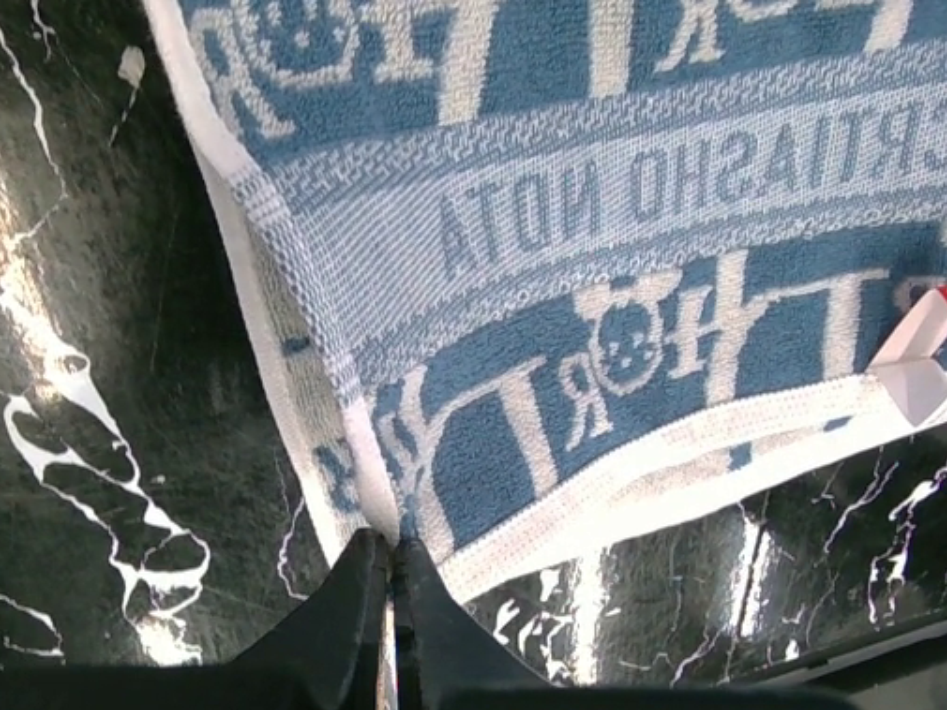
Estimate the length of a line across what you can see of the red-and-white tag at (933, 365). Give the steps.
Physical span ≈ 3.5 cm
Opposite edges: (933, 291), (933, 418)
Span in pixels = 418 - 291 = 127 px
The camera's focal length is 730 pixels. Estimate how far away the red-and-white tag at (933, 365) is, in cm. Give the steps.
Distance = focal length × physical span / span in pixels = 730 × 3.5 / 127 = 20.1 cm
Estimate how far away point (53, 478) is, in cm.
18.2
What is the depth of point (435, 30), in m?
0.146
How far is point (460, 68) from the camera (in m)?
0.150
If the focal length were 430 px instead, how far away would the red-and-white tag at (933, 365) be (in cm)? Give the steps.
Distance = focal length × physical span / span in pixels = 430 × 3.5 / 127 = 11.9 cm
